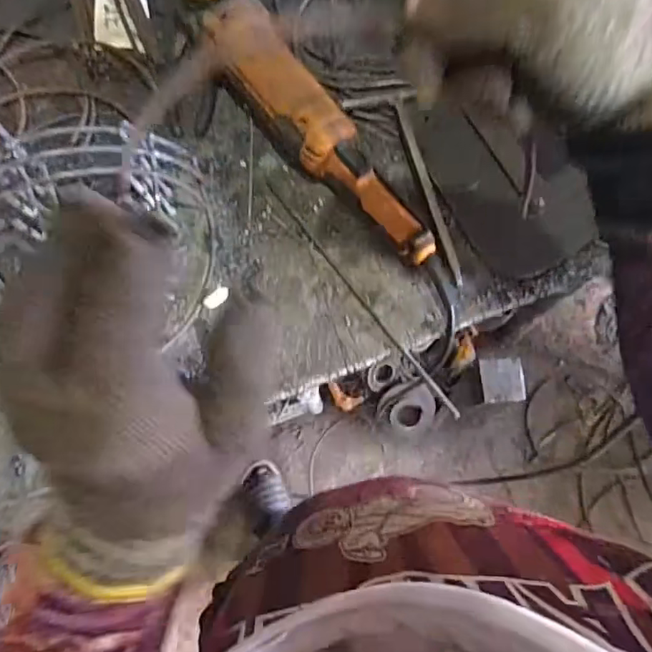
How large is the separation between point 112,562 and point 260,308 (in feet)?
0.430

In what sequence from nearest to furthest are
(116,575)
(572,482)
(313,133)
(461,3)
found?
1. (461,3)
2. (116,575)
3. (313,133)
4. (572,482)

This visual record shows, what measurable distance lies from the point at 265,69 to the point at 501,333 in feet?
3.306

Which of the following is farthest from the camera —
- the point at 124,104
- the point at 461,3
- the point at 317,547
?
the point at 124,104

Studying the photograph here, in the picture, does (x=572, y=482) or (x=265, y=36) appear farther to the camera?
(x=572, y=482)

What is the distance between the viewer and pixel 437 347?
1288 millimetres

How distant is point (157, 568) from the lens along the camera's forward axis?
257 mm

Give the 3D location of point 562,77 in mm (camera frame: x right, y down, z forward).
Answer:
(97, -101, 213)

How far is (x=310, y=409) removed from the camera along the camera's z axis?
126.5cm

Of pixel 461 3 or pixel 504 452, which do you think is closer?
pixel 461 3

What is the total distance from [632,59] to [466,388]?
112.3 centimetres

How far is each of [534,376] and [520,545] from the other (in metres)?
1.071

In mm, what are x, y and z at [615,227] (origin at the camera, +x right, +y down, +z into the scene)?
(151, -51, 275)

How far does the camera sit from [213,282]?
1.716ft

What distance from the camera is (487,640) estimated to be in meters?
0.221

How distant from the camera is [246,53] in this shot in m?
0.513

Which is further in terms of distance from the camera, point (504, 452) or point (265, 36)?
point (504, 452)

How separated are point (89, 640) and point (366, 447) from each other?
42.56 inches

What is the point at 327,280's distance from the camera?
51.9 cm

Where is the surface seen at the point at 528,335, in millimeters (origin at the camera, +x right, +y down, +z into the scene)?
(497, 18, 1319)

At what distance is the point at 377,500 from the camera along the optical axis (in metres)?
0.379

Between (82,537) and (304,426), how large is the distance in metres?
1.080

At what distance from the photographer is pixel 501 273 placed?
507 millimetres
